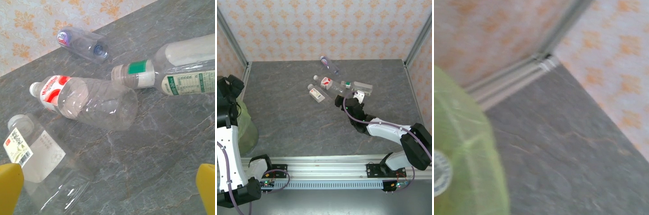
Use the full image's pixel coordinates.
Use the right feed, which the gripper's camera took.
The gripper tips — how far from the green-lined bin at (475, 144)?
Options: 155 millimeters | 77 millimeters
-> 77 millimeters
